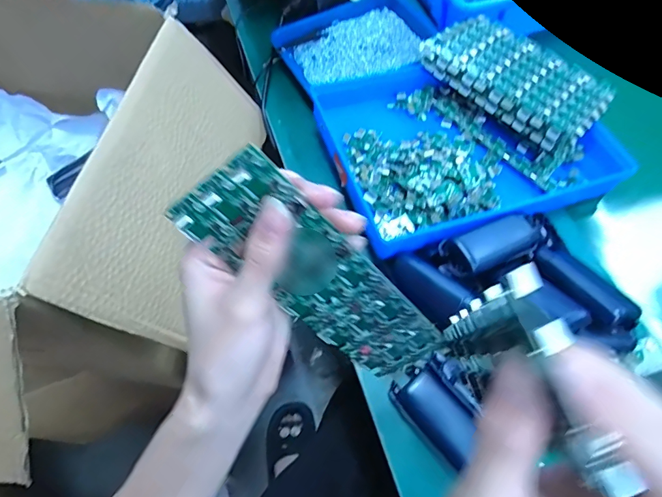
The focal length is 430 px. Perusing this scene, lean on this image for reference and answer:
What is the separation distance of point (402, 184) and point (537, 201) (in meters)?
0.14

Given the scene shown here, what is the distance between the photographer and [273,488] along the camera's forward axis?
58.3cm

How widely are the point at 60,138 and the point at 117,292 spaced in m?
0.39

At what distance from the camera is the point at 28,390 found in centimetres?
71.0

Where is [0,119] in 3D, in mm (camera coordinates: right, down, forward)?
(-510, -199, 677)

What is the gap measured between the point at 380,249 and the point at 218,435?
0.838 ft

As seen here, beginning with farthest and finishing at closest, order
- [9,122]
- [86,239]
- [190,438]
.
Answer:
1. [9,122]
2. [86,239]
3. [190,438]

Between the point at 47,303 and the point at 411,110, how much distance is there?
17.47 inches

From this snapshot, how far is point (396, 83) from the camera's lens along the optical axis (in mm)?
562

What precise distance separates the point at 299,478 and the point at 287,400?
57.4cm

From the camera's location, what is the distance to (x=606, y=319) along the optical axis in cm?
36.9

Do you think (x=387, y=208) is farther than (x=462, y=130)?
No

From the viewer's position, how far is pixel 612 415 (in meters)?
0.12

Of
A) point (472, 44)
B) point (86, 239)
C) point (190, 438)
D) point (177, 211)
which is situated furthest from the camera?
point (472, 44)

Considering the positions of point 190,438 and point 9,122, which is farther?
point 9,122

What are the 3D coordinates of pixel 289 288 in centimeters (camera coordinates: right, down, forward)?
(-2.4, 2.3, 25.1)

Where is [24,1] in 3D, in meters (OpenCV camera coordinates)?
(-0.361, -0.290, 0.513)

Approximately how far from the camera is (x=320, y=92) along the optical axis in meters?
0.53

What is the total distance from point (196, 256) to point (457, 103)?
1.477 feet

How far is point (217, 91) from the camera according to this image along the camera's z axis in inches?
21.28

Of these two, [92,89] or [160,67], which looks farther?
[92,89]

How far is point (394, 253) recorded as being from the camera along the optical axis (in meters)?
0.45

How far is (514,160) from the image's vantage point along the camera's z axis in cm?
50.9
